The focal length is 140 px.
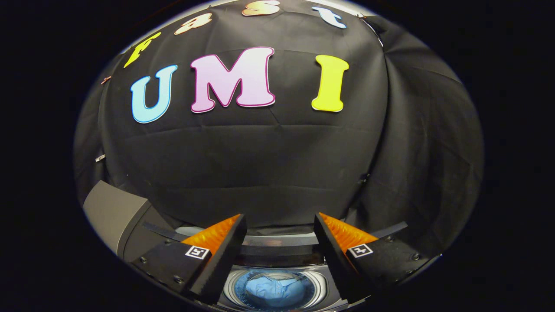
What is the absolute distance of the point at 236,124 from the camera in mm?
444

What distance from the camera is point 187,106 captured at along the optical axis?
0.394 metres

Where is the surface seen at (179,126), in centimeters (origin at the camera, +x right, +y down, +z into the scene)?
(-38.7, -14.1, 41.2)

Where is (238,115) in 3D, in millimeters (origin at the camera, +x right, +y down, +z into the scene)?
(-144, -164, 434)

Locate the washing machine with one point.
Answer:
(116, 212)

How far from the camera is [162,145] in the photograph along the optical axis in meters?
0.410

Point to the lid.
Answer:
(278, 250)

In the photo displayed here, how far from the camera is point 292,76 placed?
0.398 meters

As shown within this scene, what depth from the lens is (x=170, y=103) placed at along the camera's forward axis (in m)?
0.372

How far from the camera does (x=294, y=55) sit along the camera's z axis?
36.7cm

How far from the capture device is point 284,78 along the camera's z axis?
400 millimetres

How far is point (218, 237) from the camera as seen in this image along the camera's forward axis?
0.296 ft
